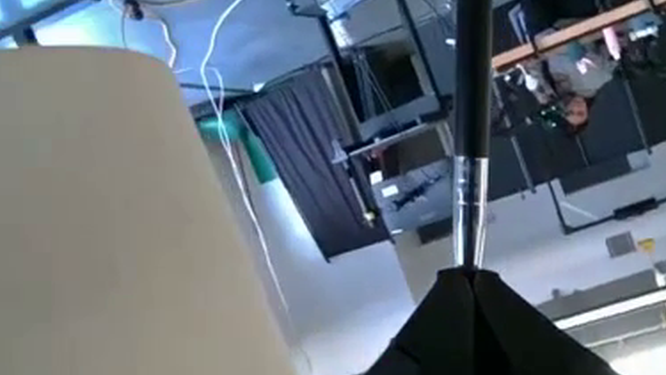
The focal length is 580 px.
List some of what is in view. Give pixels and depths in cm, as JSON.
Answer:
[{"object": "dark handle", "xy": [471, 6], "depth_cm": 9.9}, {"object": "metal ferrule", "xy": [467, 212], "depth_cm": 10.0}]

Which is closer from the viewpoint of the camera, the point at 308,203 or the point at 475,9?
the point at 475,9

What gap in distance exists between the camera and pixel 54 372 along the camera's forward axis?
0.602ft

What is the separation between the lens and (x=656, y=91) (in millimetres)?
3545

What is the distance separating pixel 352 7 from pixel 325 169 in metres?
1.677

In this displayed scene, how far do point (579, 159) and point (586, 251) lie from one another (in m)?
0.773

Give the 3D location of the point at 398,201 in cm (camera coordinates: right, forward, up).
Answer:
(38.4, 330.8, -8.2)

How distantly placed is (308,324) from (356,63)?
252.1 centimetres

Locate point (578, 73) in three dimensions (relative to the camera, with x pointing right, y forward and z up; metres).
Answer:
(1.283, 2.886, 0.599)

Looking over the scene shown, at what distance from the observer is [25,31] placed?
106.30 inches

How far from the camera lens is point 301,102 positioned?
4799mm

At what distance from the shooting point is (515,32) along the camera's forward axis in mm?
2800

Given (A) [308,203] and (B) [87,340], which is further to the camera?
(A) [308,203]

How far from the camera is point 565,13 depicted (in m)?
2.728

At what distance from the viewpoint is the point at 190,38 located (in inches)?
134.31

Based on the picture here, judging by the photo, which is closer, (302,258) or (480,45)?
(480,45)

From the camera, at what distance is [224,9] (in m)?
3.178

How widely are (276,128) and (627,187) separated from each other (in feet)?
9.255
